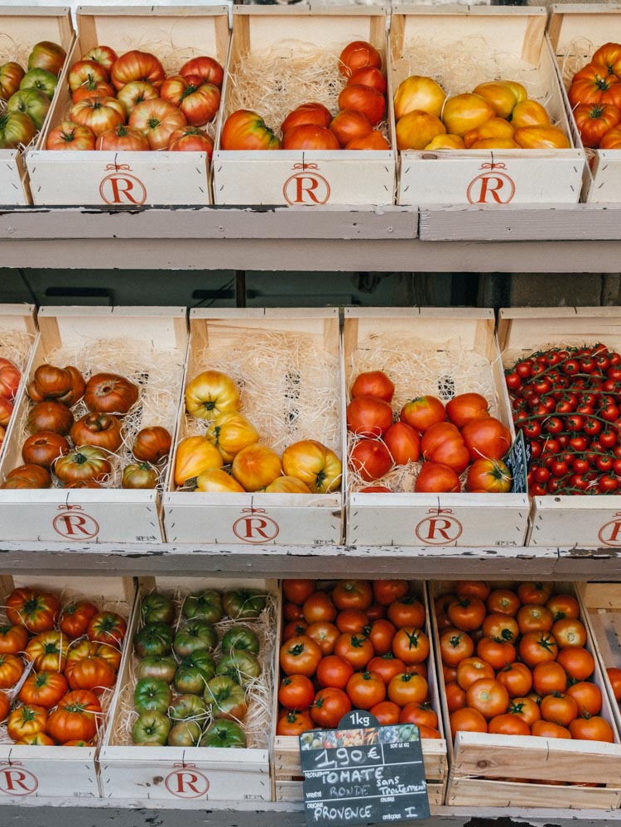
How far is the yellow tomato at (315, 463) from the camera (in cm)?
262.3
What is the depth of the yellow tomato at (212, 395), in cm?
280.5
